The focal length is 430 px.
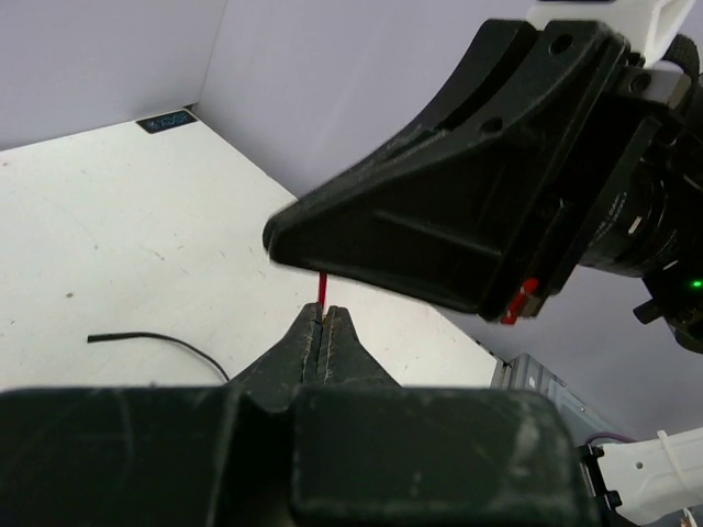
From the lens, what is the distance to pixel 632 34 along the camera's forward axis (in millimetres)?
141

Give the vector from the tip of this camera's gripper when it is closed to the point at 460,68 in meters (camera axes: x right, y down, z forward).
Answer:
(0.050, -0.092, 0.012)

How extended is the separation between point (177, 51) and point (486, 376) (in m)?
0.705

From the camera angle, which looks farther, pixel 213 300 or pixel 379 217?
pixel 213 300

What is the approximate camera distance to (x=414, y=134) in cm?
15.0

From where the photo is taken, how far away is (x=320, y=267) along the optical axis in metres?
0.141

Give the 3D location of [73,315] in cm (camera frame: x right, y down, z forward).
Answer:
(-27.8, 5.0, 44.0)

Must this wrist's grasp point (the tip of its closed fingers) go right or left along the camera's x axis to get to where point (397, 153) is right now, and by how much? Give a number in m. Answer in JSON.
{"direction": "right", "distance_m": 0.023}

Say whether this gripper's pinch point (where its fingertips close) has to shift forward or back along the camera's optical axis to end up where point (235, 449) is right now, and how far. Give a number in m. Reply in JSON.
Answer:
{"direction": "back", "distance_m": 0.108}

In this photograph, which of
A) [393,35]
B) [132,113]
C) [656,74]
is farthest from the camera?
[132,113]

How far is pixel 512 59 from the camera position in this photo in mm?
149

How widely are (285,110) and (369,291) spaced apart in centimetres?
33.9

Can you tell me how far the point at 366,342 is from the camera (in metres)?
0.606

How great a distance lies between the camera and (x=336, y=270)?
14.3cm

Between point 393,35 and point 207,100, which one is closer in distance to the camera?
point 393,35

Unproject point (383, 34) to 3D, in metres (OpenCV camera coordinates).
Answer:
(0.058, -0.329, 0.605)

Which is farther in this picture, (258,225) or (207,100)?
(207,100)

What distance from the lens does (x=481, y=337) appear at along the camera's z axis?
78.2 centimetres

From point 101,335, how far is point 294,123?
0.462m

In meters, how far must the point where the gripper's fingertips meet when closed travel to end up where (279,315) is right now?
0.428

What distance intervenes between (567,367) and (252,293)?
0.554 metres

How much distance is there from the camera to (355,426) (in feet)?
0.109

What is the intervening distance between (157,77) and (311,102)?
24.3 centimetres

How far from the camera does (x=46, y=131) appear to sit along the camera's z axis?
0.568 metres

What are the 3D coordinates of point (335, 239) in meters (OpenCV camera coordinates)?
(-0.002, -0.009, 0.139)

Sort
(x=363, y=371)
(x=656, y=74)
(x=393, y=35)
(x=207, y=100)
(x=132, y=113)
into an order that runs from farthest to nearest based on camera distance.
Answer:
(x=207, y=100), (x=132, y=113), (x=393, y=35), (x=656, y=74), (x=363, y=371)
